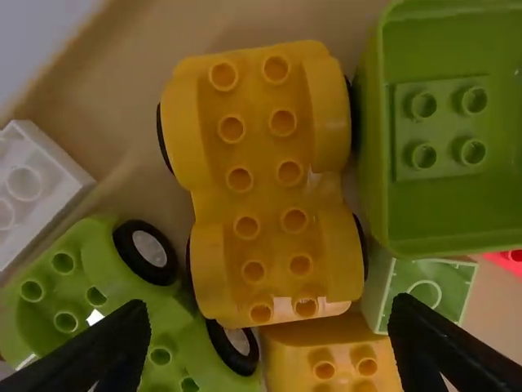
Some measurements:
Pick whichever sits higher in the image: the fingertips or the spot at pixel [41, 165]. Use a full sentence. In the image, the spot at pixel [41, 165] appears higher than the fingertips.
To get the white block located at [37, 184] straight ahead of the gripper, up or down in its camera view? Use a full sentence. To aim directly at the white block located at [37, 184], the end effector must shift, in its own camera frame, up.
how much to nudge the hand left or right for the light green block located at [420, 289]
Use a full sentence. With respect to the gripper tips, the lateral displacement of the light green block located at [420, 289] is 5.7 cm to the right.
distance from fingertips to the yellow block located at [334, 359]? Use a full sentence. The yellow block located at [334, 359] lies roughly 4.9 cm from the fingertips.
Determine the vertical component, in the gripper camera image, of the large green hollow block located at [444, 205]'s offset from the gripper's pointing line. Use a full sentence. In the wrist camera image, the vertical offset of the large green hollow block located at [444, 205] from the gripper's pointing line is 2.7 cm up.
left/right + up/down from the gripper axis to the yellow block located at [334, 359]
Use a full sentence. In the tool frame, pointing the fingers straight at the yellow block located at [334, 359] calls for a shift of 2.6 cm to the right and 3.9 cm down.
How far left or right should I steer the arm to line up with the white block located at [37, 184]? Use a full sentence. The lateral move that lines the hand up with the white block located at [37, 184] is 8.7 cm to the left.
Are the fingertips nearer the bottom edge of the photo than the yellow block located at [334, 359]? No.
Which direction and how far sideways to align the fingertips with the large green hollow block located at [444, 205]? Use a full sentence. The left-right offset of the large green hollow block located at [444, 205] with respect to the end effector is 5.6 cm to the right.
